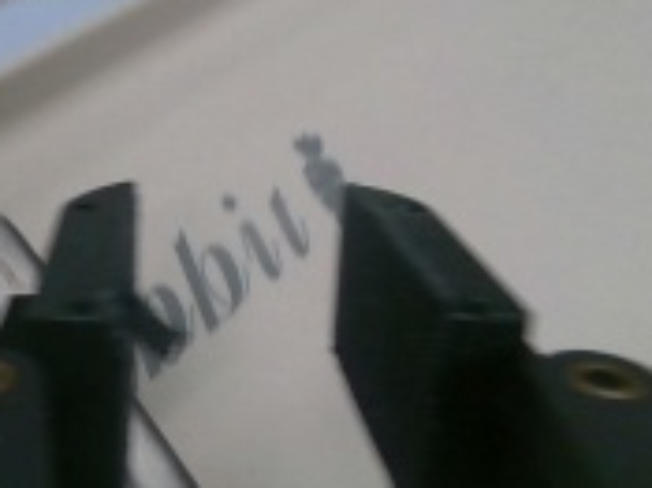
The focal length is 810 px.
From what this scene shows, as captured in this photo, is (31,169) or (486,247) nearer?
(31,169)

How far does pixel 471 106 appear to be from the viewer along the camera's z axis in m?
0.187

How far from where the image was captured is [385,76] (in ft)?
0.594

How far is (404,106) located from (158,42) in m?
0.054

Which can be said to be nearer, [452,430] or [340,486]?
[452,430]

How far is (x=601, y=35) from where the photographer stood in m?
0.216

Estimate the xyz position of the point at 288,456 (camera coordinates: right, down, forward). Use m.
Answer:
(-0.006, 0.034, 0.131)

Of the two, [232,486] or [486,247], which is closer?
[232,486]

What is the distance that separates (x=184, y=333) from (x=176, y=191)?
0.028 metres

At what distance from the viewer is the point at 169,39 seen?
6.35 inches

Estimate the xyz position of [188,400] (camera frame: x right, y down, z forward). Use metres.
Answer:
(-0.022, 0.025, 0.128)

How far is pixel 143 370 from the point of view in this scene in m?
0.127

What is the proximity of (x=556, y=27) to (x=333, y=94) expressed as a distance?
0.069m

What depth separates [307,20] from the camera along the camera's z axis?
181 millimetres

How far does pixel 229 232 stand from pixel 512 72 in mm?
86

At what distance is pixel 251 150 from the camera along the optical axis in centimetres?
15.8

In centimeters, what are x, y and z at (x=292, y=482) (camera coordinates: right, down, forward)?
(-0.6, 3.8, 12.9)

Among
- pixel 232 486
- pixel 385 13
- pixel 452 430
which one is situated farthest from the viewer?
pixel 385 13

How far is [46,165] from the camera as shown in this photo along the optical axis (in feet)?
0.455

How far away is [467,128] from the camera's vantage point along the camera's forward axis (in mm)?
183

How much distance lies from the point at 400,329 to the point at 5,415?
4.3cm

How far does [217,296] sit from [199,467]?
1.18 inches

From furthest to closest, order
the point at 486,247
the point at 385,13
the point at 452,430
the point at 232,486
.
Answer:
the point at 385,13
the point at 486,247
the point at 232,486
the point at 452,430
